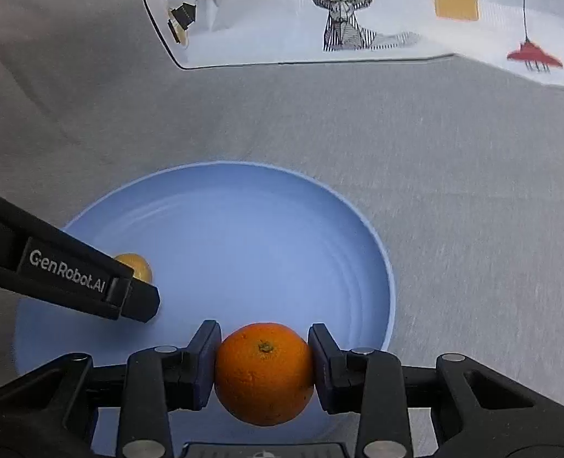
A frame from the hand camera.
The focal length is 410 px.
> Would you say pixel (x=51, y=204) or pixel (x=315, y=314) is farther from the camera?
Pixel (x=51, y=204).
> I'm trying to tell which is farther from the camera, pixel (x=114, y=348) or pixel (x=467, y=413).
Pixel (x=114, y=348).
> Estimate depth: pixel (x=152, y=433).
6.0cm.
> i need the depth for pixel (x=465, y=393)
7.3cm.
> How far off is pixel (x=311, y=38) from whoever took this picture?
46.5cm.
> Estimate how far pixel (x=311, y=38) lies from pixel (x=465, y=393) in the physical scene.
47.4cm.
